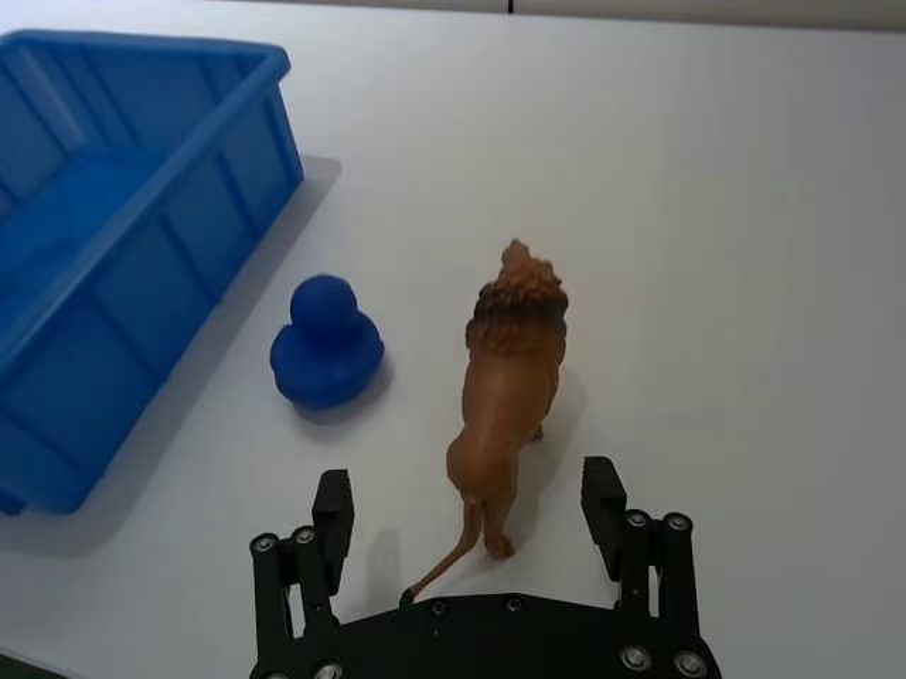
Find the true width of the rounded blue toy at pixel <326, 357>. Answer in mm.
Roughly 42 millimetres.
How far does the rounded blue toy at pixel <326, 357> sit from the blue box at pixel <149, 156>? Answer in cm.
Around 23.5 centimetres.
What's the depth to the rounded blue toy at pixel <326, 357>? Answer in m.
That's 0.220 metres.
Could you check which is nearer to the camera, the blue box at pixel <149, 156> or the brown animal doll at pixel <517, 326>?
Looks like the brown animal doll.
